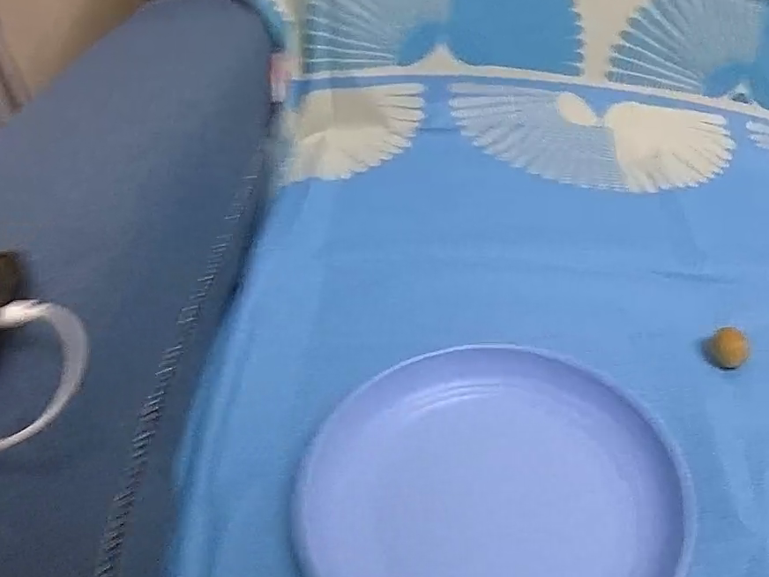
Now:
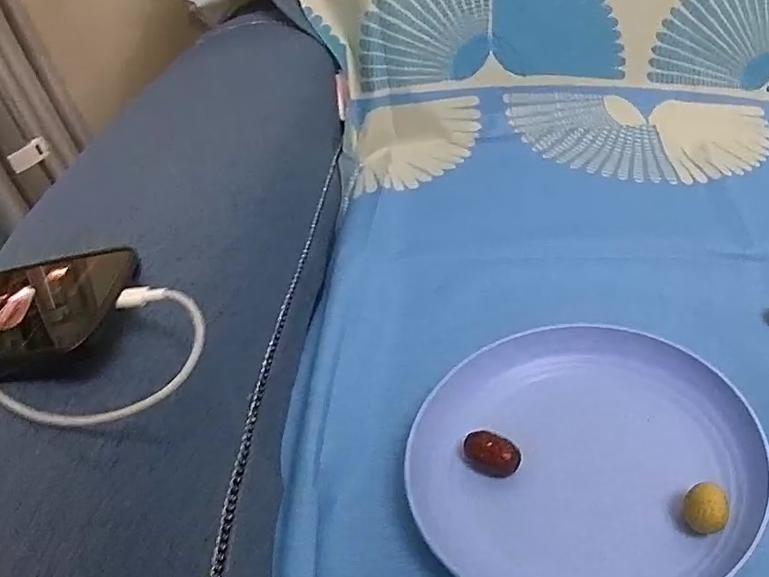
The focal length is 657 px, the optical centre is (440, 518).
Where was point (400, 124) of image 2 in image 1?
[339, 109]
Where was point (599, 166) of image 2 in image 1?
[543, 167]
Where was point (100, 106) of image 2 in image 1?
[41, 69]
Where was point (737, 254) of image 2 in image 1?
[680, 273]
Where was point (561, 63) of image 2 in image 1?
[515, 55]
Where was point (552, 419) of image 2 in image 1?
[461, 447]
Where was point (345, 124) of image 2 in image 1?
[280, 107]
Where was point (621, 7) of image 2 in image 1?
[586, 1]
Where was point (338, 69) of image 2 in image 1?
[277, 48]
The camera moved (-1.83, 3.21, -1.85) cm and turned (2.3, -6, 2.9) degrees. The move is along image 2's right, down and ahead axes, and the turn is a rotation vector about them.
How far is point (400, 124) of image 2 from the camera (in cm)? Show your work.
Same point in image 1: (339, 109)
Lens distortion: too large to triangulate
Estimated depth ≈ 57.9 cm
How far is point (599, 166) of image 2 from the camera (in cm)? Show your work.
Same point in image 1: (543, 167)
Lens distortion: too large to triangulate
Estimated depth ≈ 53.0 cm
